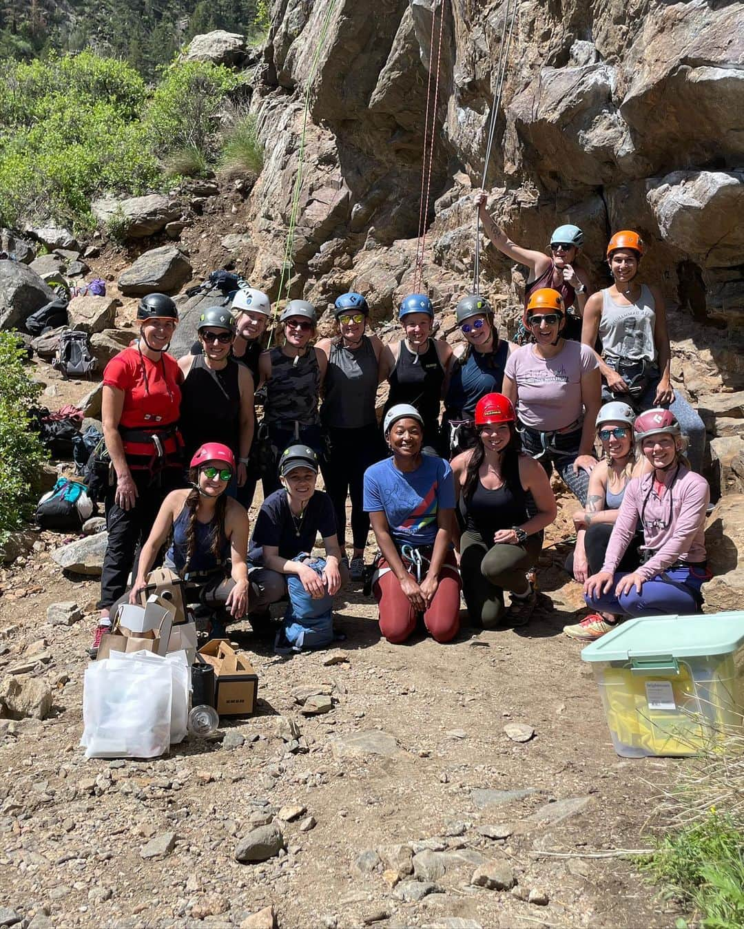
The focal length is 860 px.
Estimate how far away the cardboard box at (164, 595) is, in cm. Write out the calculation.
Edge pixels: (174, 571), (174, 624)
True span across the view: about 28.5 cm
Apparent span = 624 - 571 = 53 px
Depth = focal length * true span / apparent span = 860 * 28.5 / 53 = 462.5 cm
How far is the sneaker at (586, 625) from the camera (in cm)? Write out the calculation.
Edge pixels: (563, 633), (614, 624)
True span across the view: about 34.2 cm
Apparent span = sqrt((614 - 563)^2 + (633 - 624)^2) = 52 px
Depth = focal length * true span / apparent span = 860 * 34.2 / 52 = 565.6 cm
